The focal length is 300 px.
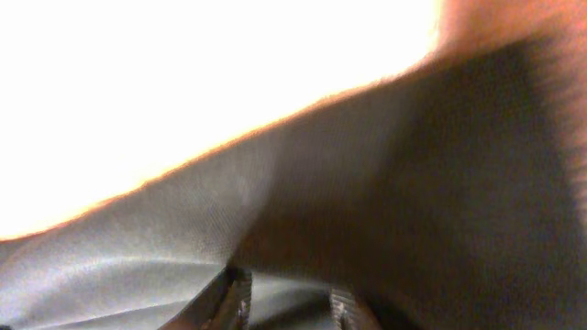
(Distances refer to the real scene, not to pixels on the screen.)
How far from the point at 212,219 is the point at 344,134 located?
6.9 centimetres

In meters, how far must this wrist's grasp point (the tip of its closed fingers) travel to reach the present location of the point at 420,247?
0.05

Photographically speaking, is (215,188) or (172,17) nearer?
(172,17)

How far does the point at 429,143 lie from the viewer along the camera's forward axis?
0.349ft

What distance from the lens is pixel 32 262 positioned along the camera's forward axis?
0.573ft

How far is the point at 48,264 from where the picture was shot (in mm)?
173

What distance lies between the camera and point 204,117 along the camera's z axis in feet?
0.33

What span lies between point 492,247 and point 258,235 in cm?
9.3

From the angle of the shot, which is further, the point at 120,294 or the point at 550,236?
the point at 120,294

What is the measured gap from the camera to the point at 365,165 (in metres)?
0.11

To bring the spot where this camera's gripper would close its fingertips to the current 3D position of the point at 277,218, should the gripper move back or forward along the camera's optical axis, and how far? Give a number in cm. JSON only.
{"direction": "forward", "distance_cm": 2.8}

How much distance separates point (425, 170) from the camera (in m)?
0.11

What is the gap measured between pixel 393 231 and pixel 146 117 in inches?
4.03

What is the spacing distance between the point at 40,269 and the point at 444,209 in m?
0.22

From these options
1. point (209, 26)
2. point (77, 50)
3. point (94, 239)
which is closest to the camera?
point (209, 26)

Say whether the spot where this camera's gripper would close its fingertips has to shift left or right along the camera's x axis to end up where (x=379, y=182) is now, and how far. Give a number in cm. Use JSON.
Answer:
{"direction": "right", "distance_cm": 3.4}

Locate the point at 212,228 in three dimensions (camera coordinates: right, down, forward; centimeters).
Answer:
(-3.5, 2.9, 13.2)

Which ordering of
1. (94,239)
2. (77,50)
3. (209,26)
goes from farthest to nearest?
(94,239) > (77,50) > (209,26)

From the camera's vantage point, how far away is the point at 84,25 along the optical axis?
0.309 feet

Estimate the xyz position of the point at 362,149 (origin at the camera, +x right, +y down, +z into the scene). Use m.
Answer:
(0.026, -0.005, 0.108)

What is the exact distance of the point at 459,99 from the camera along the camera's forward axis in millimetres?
97

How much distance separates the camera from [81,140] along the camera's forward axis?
128 mm

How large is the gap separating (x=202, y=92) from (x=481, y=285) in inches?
5.04

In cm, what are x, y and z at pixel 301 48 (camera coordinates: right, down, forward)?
(0.3, -2.9, 7.3)

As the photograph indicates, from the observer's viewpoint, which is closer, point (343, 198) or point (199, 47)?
point (199, 47)

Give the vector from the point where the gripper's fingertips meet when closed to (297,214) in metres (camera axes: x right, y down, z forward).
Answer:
(0.003, -0.014, 0.025)
